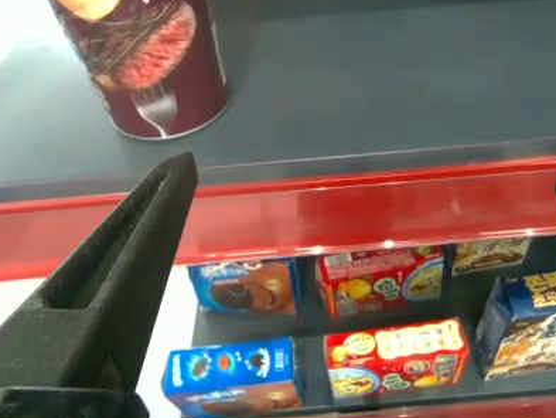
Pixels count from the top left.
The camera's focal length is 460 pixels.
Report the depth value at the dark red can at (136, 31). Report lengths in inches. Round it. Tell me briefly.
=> Looking through the camera, the dark red can at (136, 31) is about 8 inches away.
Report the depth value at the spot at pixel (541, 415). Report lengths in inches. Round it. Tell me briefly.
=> Looking through the camera, the spot at pixel (541, 415) is about 20 inches away.
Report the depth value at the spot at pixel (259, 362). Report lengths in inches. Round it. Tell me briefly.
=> Looking through the camera, the spot at pixel (259, 362) is about 19 inches away.
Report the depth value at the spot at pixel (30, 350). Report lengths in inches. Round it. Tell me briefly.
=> Looking through the camera, the spot at pixel (30, 350) is about 3 inches away.
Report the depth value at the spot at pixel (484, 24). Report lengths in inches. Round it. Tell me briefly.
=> Looking through the camera, the spot at pixel (484, 24) is about 11 inches away.
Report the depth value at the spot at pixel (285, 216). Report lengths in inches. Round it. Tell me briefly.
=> Looking through the camera, the spot at pixel (285, 216) is about 9 inches away.
